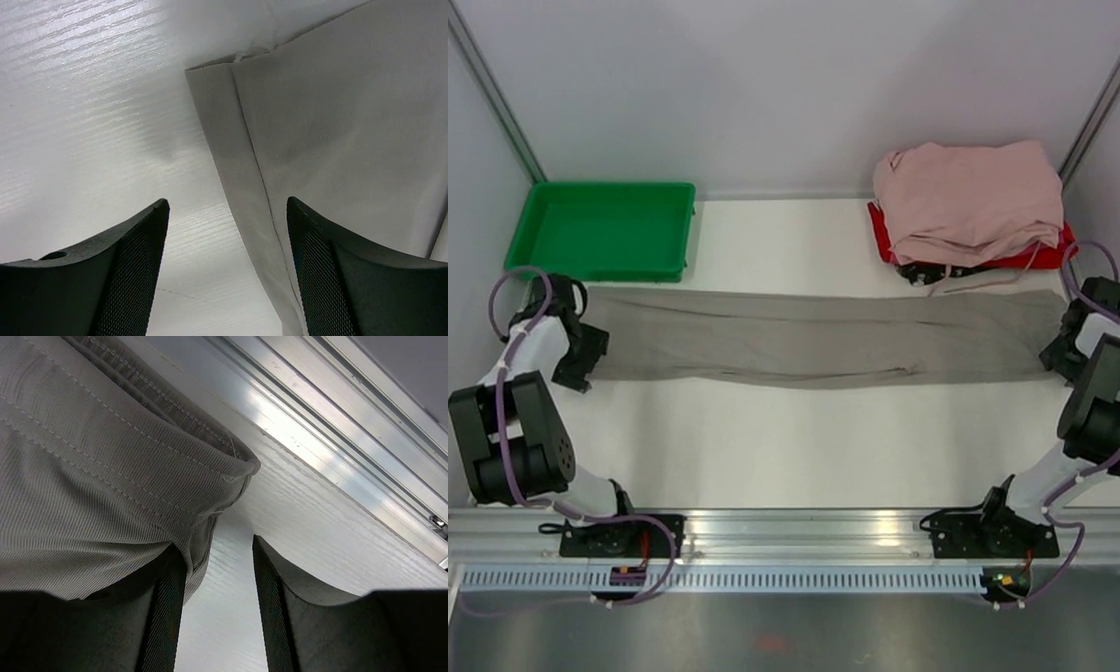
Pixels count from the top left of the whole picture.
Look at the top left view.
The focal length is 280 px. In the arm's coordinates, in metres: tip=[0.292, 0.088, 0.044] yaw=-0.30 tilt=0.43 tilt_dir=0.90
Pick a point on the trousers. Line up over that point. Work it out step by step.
Trousers: pixel (336, 126)
Going straight down, the gripper lands at: (216, 174)
Error right in the picture ~ 0.074 m
Error up in the picture ~ 0.030 m
Picture right, in the arm's axes = (cos(yaw), sin(yaw)) = (cos(-0.30), sin(-0.30)) = (0.955, -0.296)
Picture up, in the arm's axes = (-sin(yaw), cos(yaw)) = (0.296, 0.955)
Move = error right * picture right + error up * picture up = 0.074 * (0.955, -0.296) + 0.030 * (0.296, 0.955) = (0.080, 0.007) m
New position = tip + move = (0.292, 0.088) + (0.080, 0.007) = (0.372, 0.095) m
Length of the move = sqrt(0.080**2 + 0.007**2) = 0.080 m
Lined up to begin with (within 0.02 m)? 0.080 >= 0.02, so no
